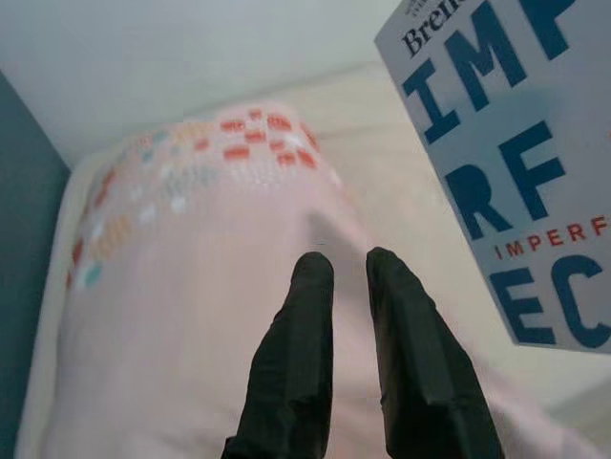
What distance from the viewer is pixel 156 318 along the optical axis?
0.275 m

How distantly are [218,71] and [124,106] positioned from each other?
0.217 metres

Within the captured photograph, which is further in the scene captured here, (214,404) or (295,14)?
(295,14)

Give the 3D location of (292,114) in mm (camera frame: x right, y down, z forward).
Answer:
(-23, -163, 553)

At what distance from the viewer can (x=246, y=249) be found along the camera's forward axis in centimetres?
30.9

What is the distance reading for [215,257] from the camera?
0.307m

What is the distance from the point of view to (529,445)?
9.10 inches

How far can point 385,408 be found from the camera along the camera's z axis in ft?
0.253

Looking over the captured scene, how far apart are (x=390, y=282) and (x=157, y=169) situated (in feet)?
1.341

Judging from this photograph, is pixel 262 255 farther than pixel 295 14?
No

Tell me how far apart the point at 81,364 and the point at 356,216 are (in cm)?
25.8

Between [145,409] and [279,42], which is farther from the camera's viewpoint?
[279,42]

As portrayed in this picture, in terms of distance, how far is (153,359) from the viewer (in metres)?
0.251

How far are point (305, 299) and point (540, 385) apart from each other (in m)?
0.325

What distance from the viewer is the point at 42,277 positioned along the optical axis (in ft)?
1.886

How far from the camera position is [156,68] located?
0.826 m

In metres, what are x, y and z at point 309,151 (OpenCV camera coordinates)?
(0.001, -0.091, 0.456)

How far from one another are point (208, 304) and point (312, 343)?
0.711ft

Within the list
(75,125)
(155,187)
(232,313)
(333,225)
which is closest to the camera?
(232,313)

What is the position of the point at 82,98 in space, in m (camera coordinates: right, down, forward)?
(-0.473, -0.273, 0.814)

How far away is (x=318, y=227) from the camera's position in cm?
33.2

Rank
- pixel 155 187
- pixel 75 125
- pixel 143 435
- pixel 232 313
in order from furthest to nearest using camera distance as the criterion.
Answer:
pixel 75 125 > pixel 155 187 > pixel 232 313 > pixel 143 435

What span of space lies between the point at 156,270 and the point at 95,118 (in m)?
0.681
